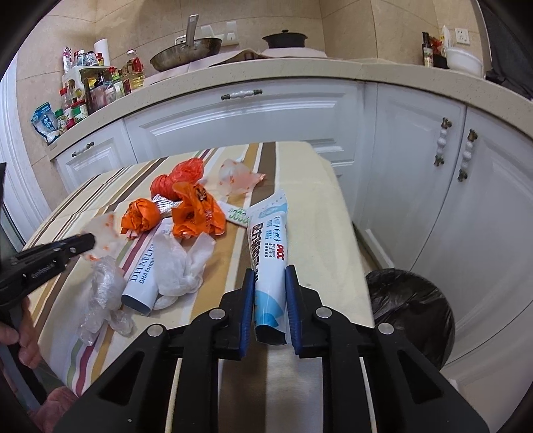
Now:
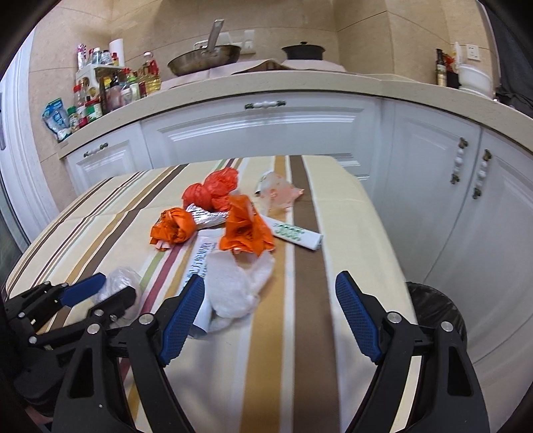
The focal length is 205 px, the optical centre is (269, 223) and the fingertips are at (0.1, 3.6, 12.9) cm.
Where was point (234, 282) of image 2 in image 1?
[168, 262]
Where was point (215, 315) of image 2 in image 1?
[159, 294]
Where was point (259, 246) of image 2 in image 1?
[202, 230]
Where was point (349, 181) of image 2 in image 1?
[319, 165]
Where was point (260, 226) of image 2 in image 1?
[203, 211]
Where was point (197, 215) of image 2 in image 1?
[161, 204]
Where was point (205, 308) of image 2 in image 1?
[151, 287]
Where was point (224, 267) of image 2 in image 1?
[162, 249]
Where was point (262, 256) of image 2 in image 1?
[201, 239]
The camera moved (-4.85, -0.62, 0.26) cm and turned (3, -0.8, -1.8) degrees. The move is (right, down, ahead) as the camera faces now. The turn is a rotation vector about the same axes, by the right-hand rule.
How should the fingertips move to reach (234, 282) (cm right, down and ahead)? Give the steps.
In image 1: (168, 262)
Lens distortion: too large to triangulate
Depth ≈ 13.1 cm
Right of the camera = (x − centre x) × depth / focal length = (234 − 269) × 13.1 / 205 = -2.2 cm
Down from the camera = (y − centre y) × depth / focal length = (282 − 223) × 13.1 / 205 = 3.8 cm
From the fingertips = (right, down, depth) − fingertips = (-2.2, 3.8, 13.1) − (0.1, 3.6, 12.9) = (-2.3, 0.2, 0.2) cm
Between the fingers? maybe
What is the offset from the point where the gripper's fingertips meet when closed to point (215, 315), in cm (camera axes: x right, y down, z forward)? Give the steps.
In image 1: (159, 294)
Lens distortion: too large to triangulate
Depth ≈ 13.9 cm
Right of the camera ≈ -4.0 cm
Down from the camera ≈ 6.9 cm
From the fingertips = (right, down, depth) − fingertips = (-4.0, 6.9, 13.9) − (0.1, 3.6, 12.9) = (-4.1, 3.3, 1.0) cm
Between the fingers? no
